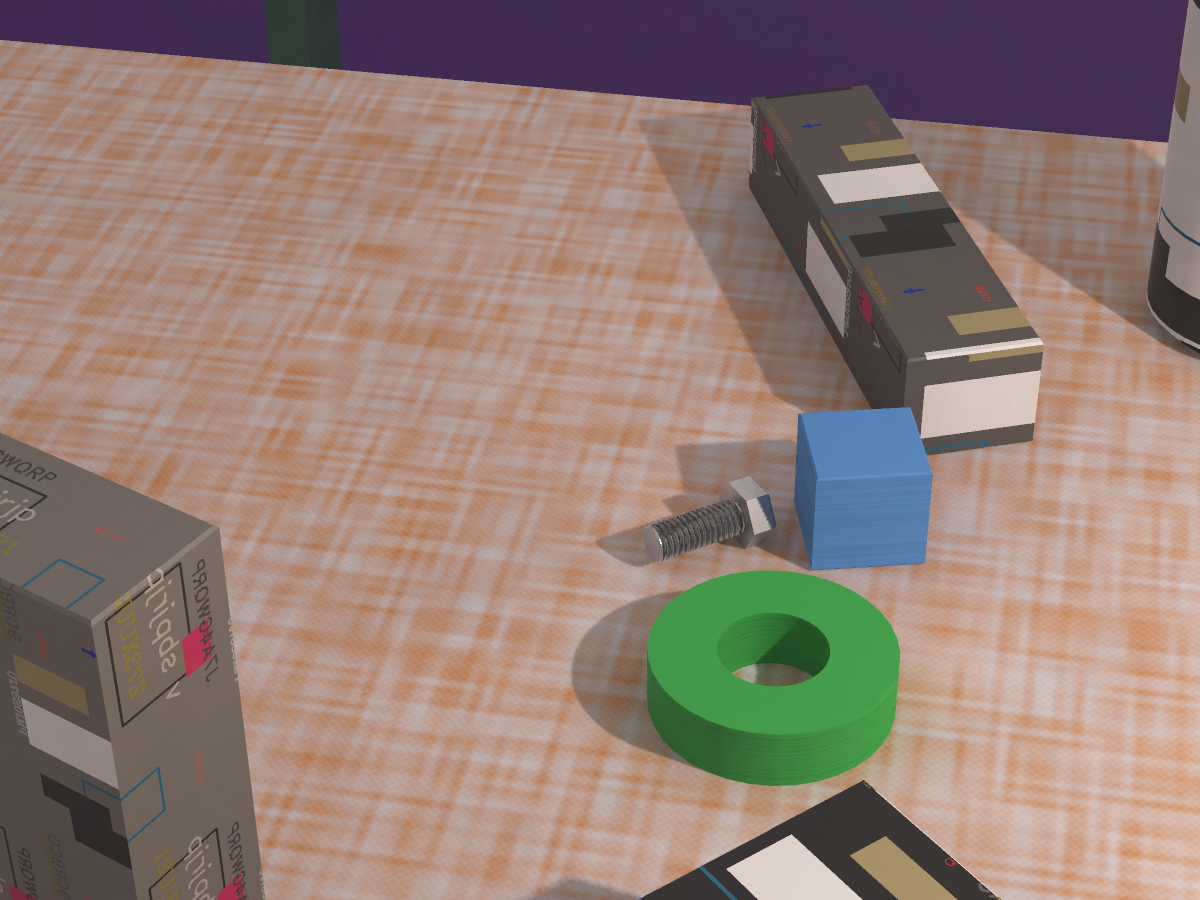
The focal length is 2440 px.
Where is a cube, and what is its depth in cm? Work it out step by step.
Pixel: (862, 488)
Endpoints: (859, 410), (867, 566)
Size in the image = √((867 - 859)² + (566 - 410)²) = 156 px
True size ≈ 4.8 cm
Distance = focal length × true size / size in the image = 2440 × 4.8 / 156 = 75.1 cm
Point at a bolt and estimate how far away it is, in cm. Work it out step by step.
Pixel: (715, 522)
Endpoints: (646, 545), (771, 504)
Size in the image = √((771 - 646)² + (545 - 504)²) = 132 px
True size ≈ 4.1 cm
Distance = focal length × true size / size in the image = 2440 × 4.1 / 132 = 75.8 cm
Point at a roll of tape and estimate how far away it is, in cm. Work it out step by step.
Pixel: (772, 718)
Endpoints: (647, 678), (897, 678)
Size in the image = 897 - 647 = 250 px
True size ≈ 7.0 cm
Distance = focal length × true size / size in the image = 2440 × 7.0 / 250 = 68.3 cm
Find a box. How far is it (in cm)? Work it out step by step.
Pixel: (893, 270)
Endpoints: (821, 317), (960, 223)
Size in the image = √((960 - 821)² + (317 - 223)²) = 168 px
True size ≈ 5.8 cm
Distance = focal length × true size / size in the image = 2440 × 5.8 / 168 = 84.2 cm
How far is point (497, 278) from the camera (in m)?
0.887
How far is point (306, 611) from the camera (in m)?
0.734
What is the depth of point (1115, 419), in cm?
81.2
